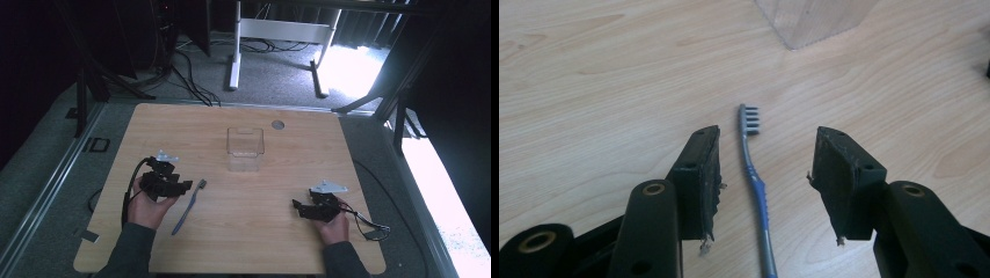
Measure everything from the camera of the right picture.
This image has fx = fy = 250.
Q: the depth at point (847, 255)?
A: 19.7cm
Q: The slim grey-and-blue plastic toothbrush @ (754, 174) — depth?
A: 20.2cm
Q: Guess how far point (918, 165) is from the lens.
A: 23.4cm
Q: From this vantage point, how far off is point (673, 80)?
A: 22.9cm
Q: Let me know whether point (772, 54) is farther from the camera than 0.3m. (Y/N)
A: N
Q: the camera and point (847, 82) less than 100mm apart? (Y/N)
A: N
